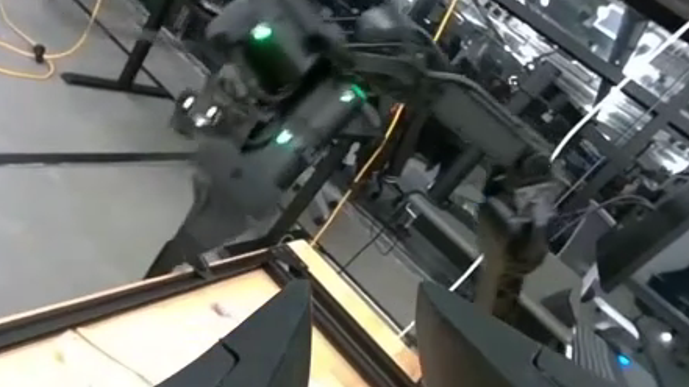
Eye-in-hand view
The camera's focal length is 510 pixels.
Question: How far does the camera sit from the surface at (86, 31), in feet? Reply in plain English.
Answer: Roughly 10.7 ft.

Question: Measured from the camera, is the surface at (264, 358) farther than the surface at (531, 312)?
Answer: no

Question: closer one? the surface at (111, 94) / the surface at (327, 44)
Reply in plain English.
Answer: The surface at (327, 44), by the look of it.

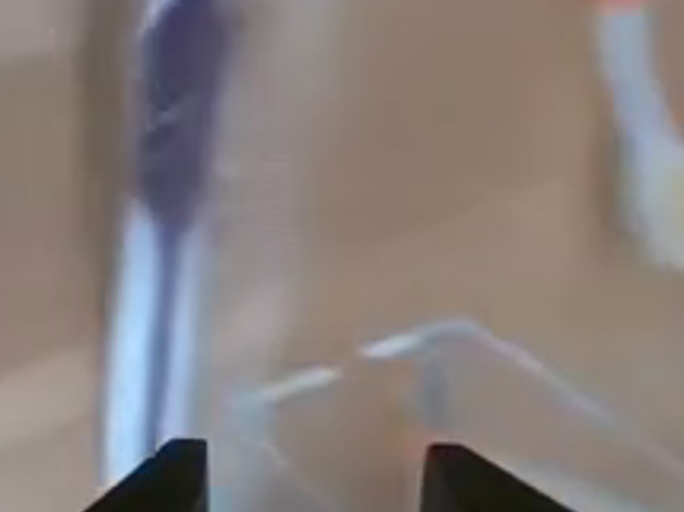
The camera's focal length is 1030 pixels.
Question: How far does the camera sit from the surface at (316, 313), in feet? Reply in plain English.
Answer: Roughly 0.6 ft.

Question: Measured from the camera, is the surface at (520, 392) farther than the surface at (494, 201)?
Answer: yes

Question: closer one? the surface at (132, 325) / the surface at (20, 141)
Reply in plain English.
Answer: The surface at (20, 141), by the look of it.

